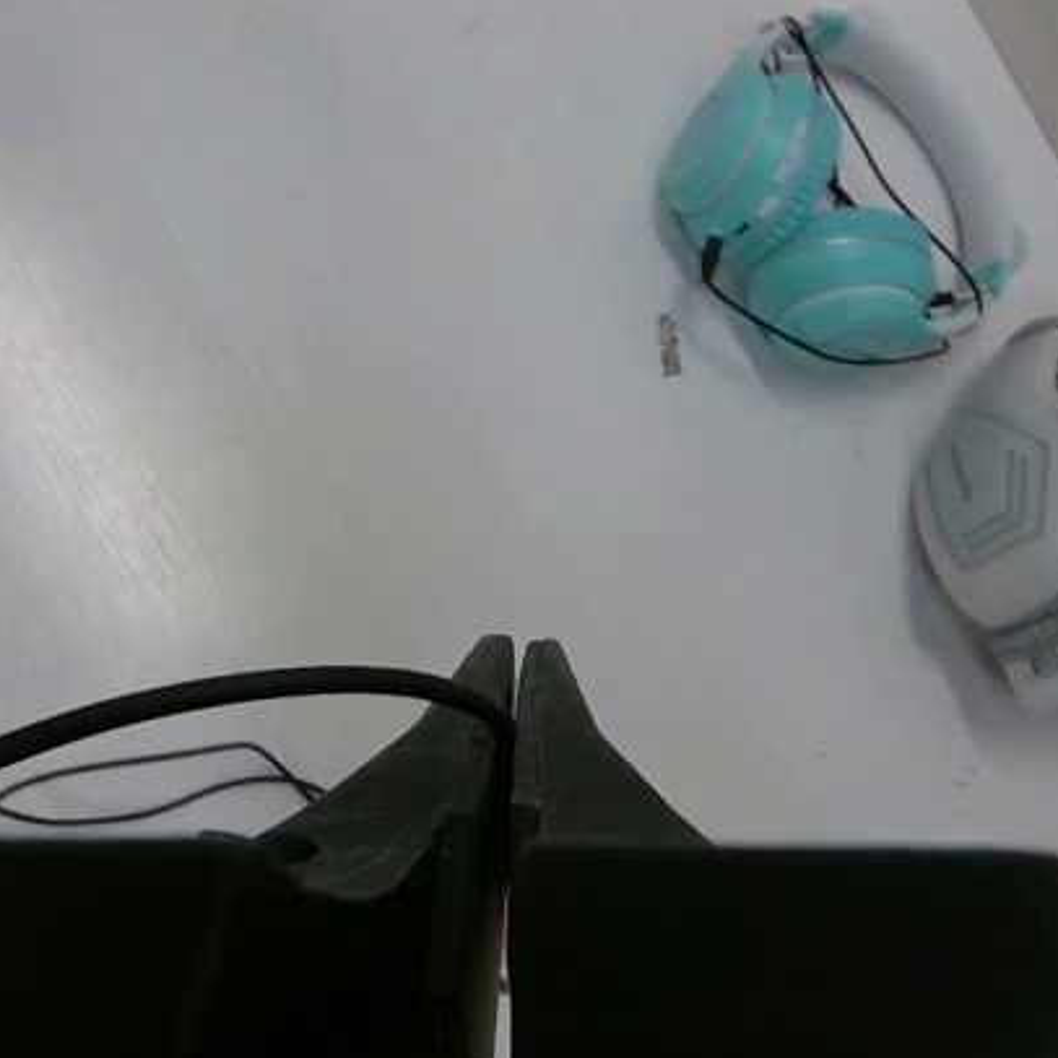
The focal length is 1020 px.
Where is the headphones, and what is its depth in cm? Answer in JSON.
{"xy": [843, 287], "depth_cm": 44.3}
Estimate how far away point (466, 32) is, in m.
0.470
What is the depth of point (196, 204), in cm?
41.0
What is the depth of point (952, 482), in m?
0.477
